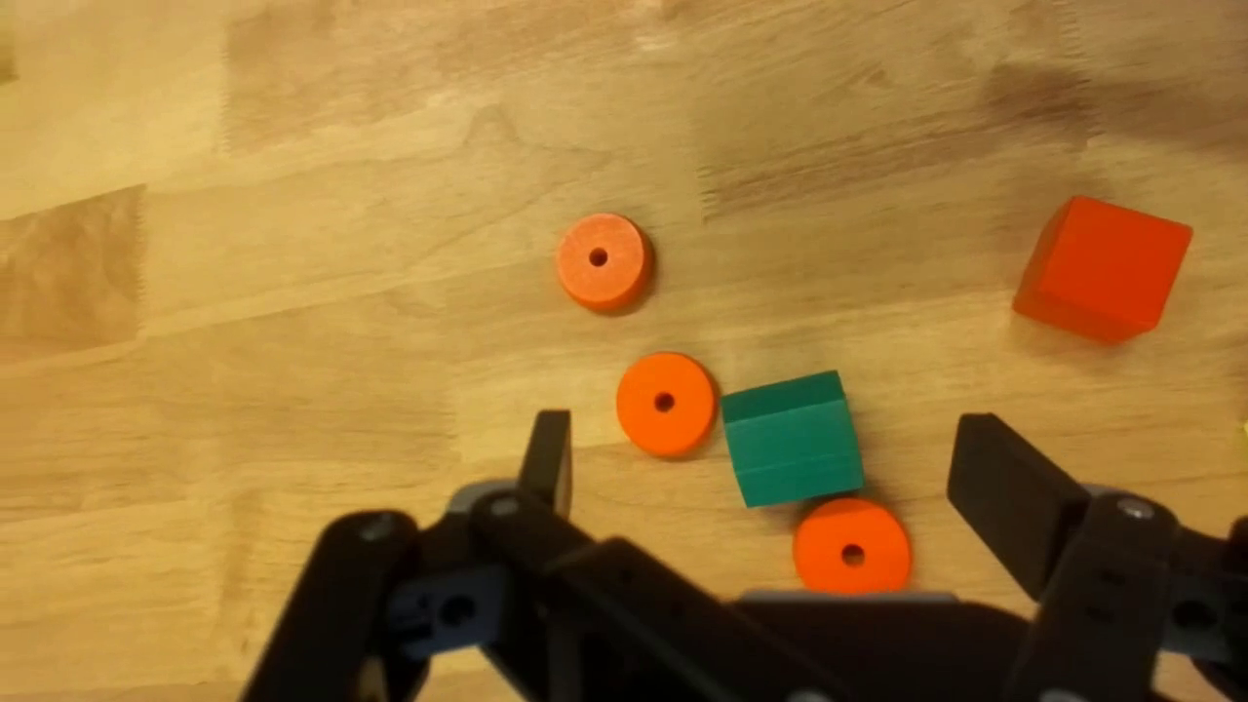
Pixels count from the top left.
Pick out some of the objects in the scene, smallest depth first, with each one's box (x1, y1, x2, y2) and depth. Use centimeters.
1. red cube: [1014, 196, 1192, 343], 20.8 cm
2. green hexagonal block: [722, 371, 864, 507], 21.6 cm
3. orange wooden disc: [793, 497, 912, 594], 23.8 cm
4. orange wooden disc: [616, 353, 718, 457], 26.1 cm
5. orange wooden disc: [556, 214, 652, 311], 27.5 cm

